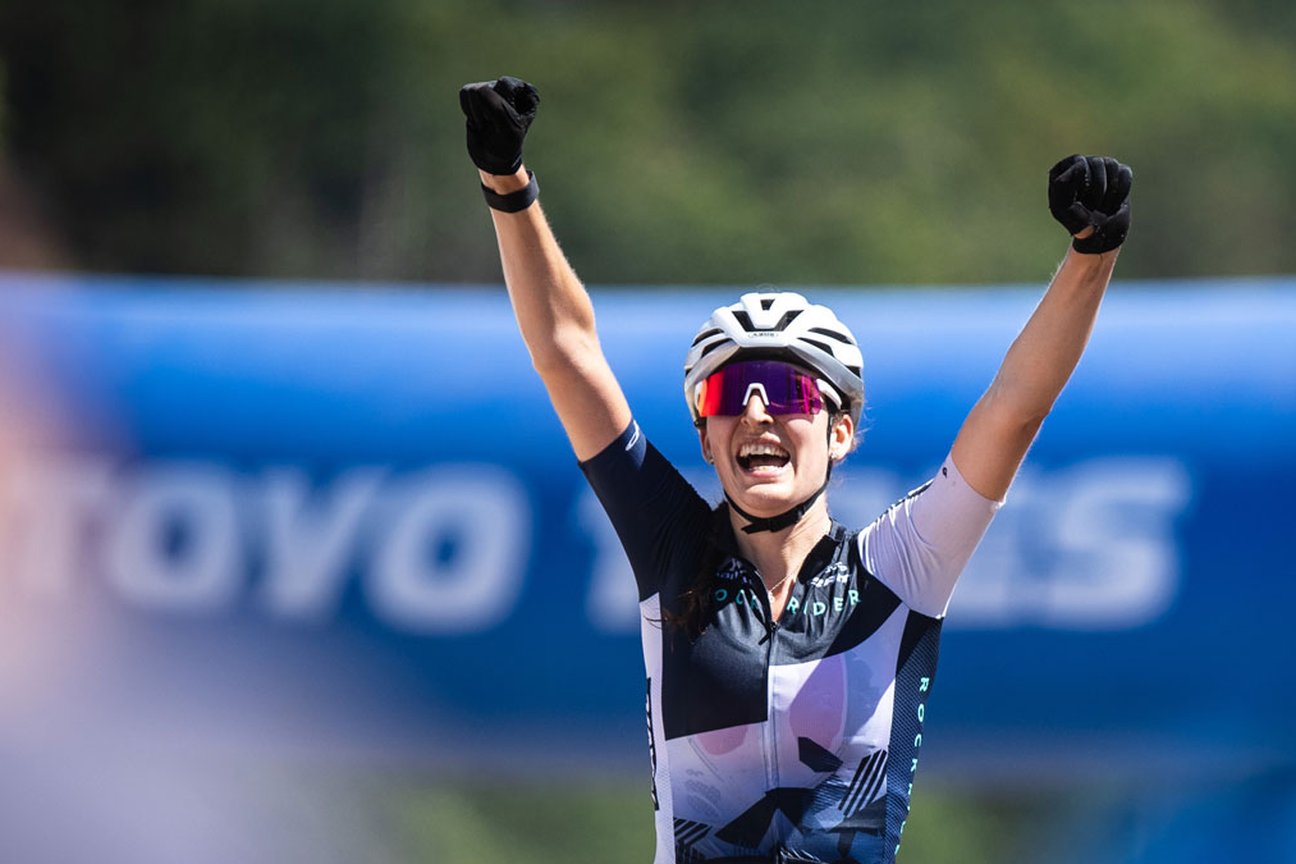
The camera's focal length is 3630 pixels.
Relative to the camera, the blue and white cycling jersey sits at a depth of 14.1 ft.
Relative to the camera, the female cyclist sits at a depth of 14.1 ft.
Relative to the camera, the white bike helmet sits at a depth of 14.1 ft.
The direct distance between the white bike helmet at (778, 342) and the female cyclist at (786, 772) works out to 1.7 ft.
